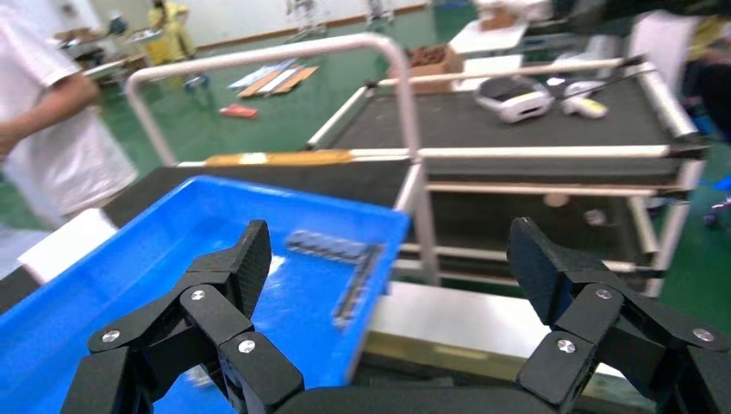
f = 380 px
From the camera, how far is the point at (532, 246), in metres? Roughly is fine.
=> 0.14 m
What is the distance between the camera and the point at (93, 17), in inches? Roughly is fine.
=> 209 in
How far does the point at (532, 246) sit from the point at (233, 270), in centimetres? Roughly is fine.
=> 10 cm
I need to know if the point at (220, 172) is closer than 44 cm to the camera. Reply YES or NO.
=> NO
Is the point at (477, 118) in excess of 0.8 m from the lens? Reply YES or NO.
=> YES
